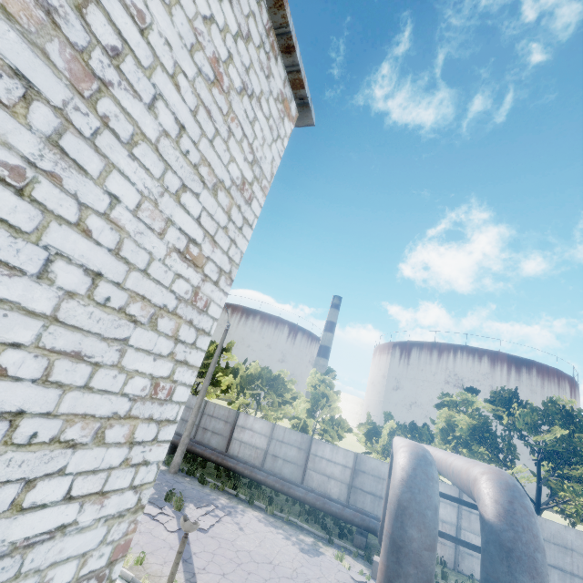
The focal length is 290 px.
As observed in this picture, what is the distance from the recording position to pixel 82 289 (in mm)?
2678

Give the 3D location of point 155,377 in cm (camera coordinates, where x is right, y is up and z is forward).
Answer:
(-169, -107, 362)

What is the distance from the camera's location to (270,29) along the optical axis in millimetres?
4848

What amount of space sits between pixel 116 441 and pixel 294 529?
1460 cm

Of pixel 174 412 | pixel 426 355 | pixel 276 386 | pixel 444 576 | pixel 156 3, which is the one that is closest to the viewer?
pixel 156 3

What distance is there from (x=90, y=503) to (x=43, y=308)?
2175 mm

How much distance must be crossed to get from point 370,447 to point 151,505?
14.5 m

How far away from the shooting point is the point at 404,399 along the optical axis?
7762 centimetres

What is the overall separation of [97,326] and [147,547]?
34.3 feet

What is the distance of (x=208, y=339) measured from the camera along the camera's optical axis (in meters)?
4.48

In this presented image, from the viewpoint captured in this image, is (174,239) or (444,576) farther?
(444,576)

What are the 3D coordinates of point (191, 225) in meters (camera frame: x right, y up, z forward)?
(-1.31, 0.87, 3.83)

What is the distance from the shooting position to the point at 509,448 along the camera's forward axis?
671 inches

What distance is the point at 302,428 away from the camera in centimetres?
2227

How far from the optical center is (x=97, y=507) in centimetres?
314

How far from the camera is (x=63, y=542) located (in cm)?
284

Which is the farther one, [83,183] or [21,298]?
[83,183]

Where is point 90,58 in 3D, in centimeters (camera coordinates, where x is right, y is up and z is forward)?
(-171, 198, 248)

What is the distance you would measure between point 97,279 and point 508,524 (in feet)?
16.4

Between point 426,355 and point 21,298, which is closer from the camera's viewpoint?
point 21,298

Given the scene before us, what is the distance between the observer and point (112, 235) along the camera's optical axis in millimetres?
2867

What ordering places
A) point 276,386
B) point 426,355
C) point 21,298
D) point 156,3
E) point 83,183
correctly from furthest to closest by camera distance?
point 426,355
point 276,386
point 156,3
point 83,183
point 21,298

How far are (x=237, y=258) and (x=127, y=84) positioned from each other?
2629 mm
